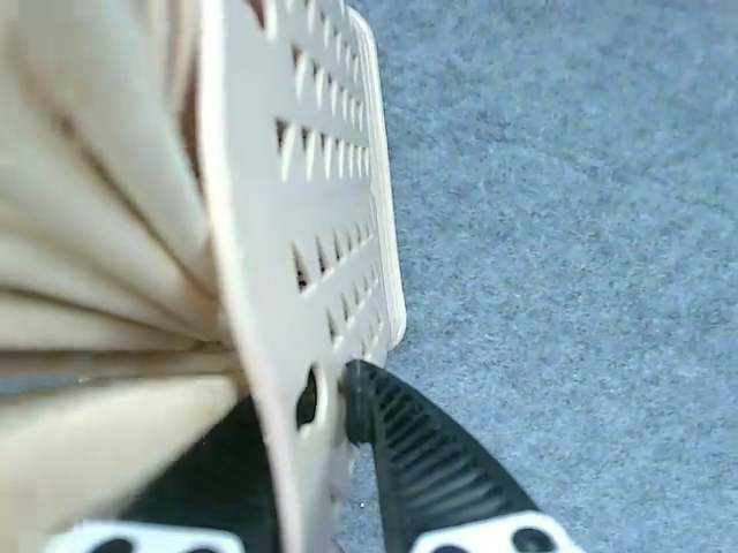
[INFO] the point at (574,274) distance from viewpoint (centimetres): 25.2
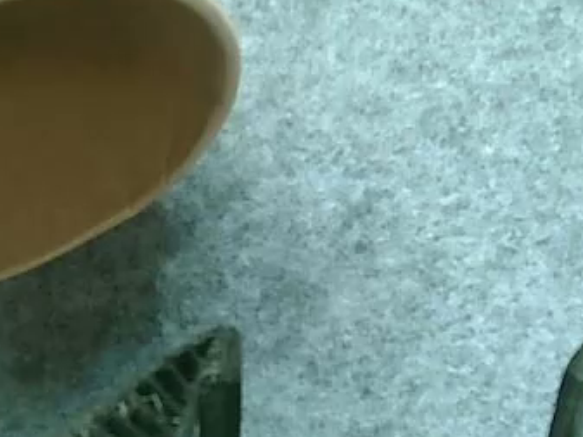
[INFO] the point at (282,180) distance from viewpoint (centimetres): 15.5
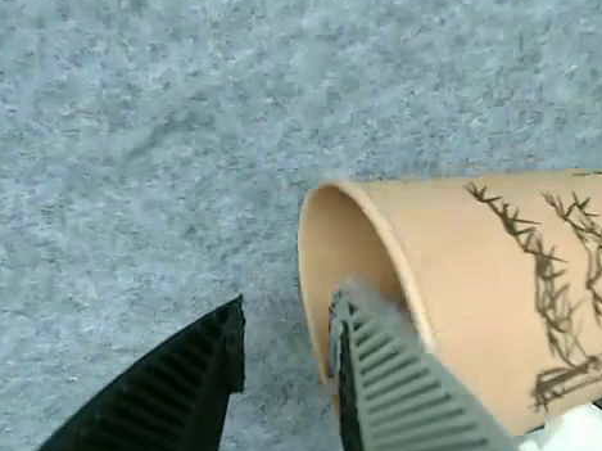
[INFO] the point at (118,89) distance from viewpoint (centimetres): 12.9
